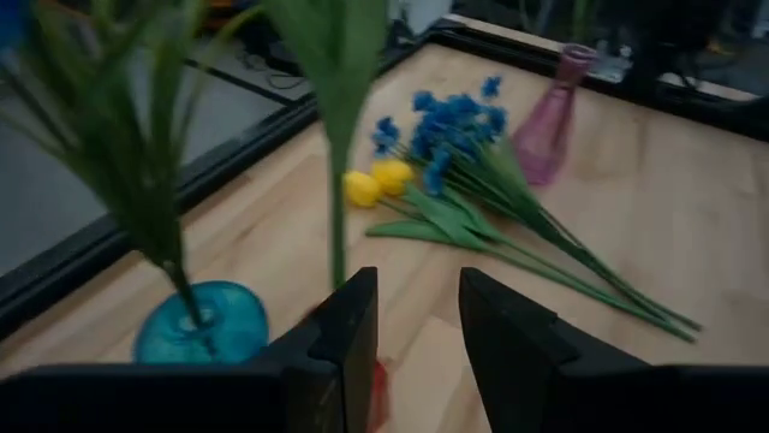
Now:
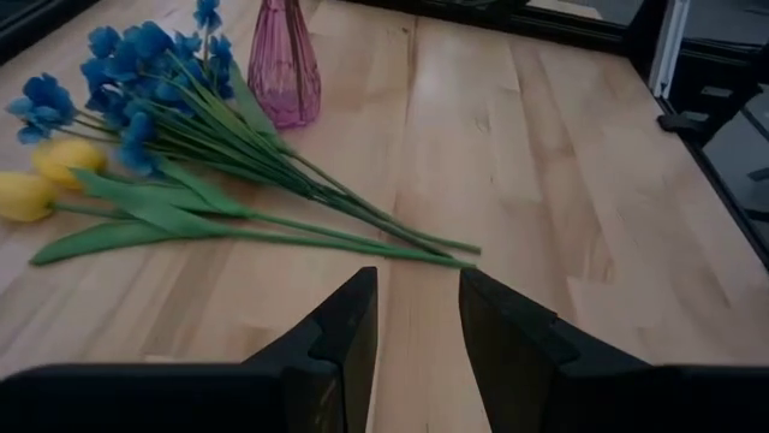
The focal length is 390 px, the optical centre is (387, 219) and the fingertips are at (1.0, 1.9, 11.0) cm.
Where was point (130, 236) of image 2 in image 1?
[421, 233]
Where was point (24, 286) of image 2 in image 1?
[360, 247]
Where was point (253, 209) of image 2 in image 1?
[507, 238]
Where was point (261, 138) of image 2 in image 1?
[520, 188]
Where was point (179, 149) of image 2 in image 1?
[460, 182]
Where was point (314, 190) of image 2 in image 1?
[557, 237]
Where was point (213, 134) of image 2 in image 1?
[490, 177]
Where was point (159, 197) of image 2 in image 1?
[447, 213]
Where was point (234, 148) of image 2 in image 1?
[503, 191]
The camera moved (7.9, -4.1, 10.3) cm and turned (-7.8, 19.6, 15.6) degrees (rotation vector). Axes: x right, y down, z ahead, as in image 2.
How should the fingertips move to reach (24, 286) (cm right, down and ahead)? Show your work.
In image 1: (360, 247)
Lens distortion: small
Without the rotation = (360, 247) rotated by (7.8, -19.6, -15.6) degrees = (221, 220)
Disparity in x = 221 - 24 = 197 px
Pixels from centre = 221 - 387 = -166 px
Depth = (focal length * move right - pixels from centre * move ahead) / disparity = (390 * 7.9 - (-166) * 10.3) / 197 = (3081 - (-1709.8)) / 197 = 4790.8 / 197 = 24.3 cm
Right of the camera ≈ -22.9 cm
Down from the camera ≈ 4.2 cm
Offset = (right, down, depth) - fingertips = (-22.9, 4.2, 24.3) - (1.0, 1.9, 11.0) = (-23.9, 2.3, 13.3) cm
Is that point where the fingertips would close? no
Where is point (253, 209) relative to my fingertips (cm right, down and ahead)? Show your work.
In image 1: (507, 238)
Lens distortion: small
Without the rotation = (507, 238) rotated by (7.8, -19.6, -15.6) degrees = (365, 171)
Disparity in x = 365 - 253 = 112 px
Pixels from centre = 365 - 387 = -22 px
Depth = (focal length * move right - pixels from centre * move ahead) / disparity = (390 * 7.9 - (-22) * 10.3) / 112 = (3081 - (-226.6)) / 112 = 3307.6 / 112 = 29.5 cm
Right of the camera = (x - centre x) * depth / focal length = (253 - 387) * 29.5 / 390 = -10.1 cm
Down from the camera = (y - centre y) * depth / focal length = (209 - 219) * 29.5 / 390 = -0.8 cm
Offset = (right, down, depth) - fingertips = (-10.1, -0.8, 29.5) - (1.0, 1.9, 11.0) = (-11.1, -2.7, 18.5) cm
Is that point where the fingertips would close? no
